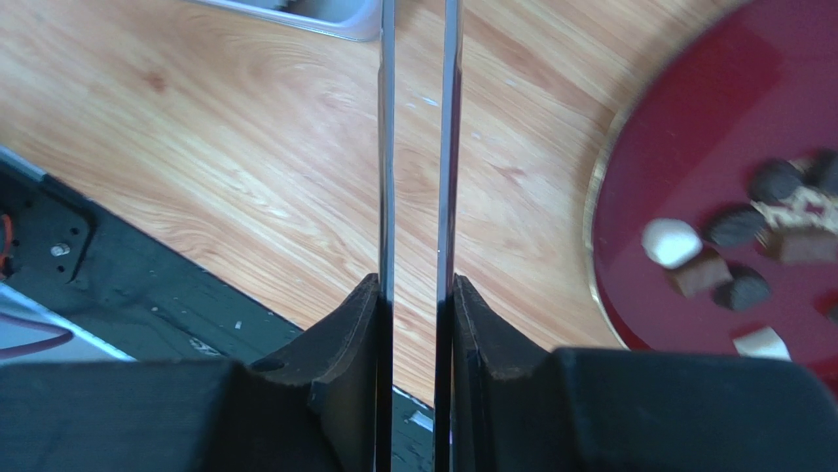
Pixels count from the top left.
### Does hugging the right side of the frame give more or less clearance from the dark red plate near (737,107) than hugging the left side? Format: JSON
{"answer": "less"}

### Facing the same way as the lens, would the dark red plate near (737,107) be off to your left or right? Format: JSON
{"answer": "right"}

